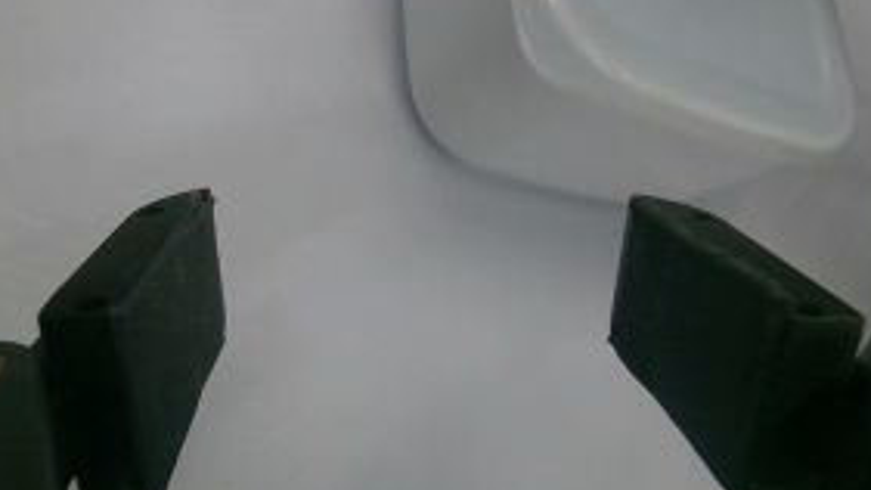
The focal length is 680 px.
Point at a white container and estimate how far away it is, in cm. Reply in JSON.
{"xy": [627, 48], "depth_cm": 14.9}
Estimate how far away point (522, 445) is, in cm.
18.4
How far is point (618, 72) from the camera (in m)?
0.148
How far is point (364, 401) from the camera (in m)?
0.166
